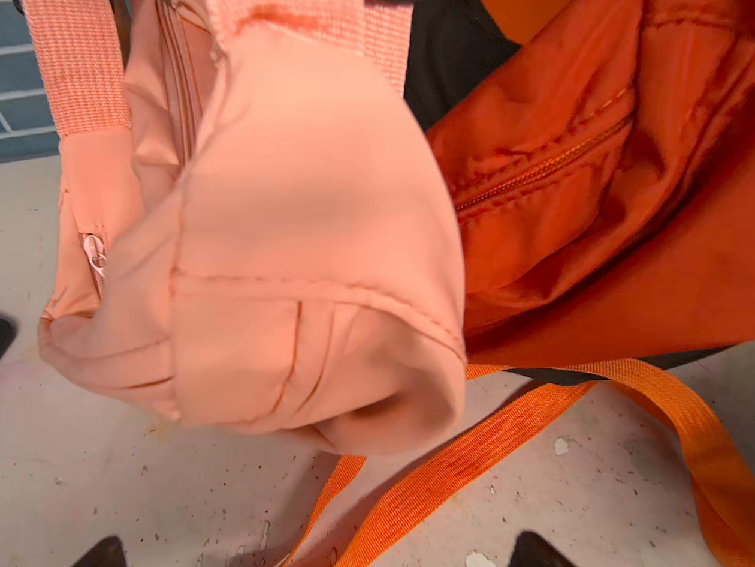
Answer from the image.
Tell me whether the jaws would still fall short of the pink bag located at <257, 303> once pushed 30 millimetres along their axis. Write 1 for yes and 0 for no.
0

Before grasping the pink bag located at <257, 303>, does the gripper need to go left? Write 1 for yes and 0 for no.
1

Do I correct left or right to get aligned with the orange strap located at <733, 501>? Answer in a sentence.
From the hand's current position, the orange strap located at <733, 501> is to the right.

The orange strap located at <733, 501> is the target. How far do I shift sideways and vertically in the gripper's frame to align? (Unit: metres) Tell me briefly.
Shift 0.233 metres to the right and 0.103 metres down.

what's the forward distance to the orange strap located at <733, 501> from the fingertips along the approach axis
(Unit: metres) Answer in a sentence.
The along-axis distance from the fingertips to the orange strap located at <733, 501> works out to 0.094 metres.

